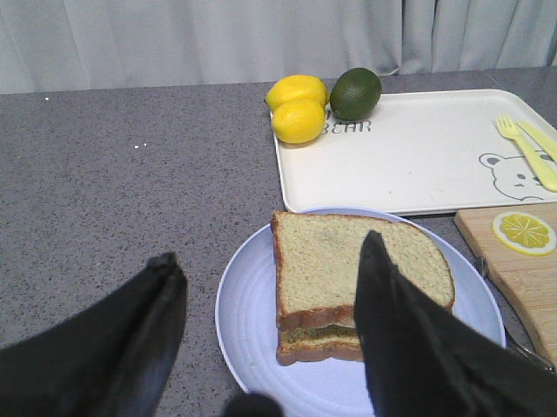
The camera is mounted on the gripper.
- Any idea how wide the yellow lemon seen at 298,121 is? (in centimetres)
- 6.8 centimetres
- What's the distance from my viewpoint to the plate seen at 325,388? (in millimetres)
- 319 millimetres
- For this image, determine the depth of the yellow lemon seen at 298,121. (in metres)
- 0.542 metres
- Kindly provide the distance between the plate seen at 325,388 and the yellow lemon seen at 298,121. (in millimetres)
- 324 millimetres
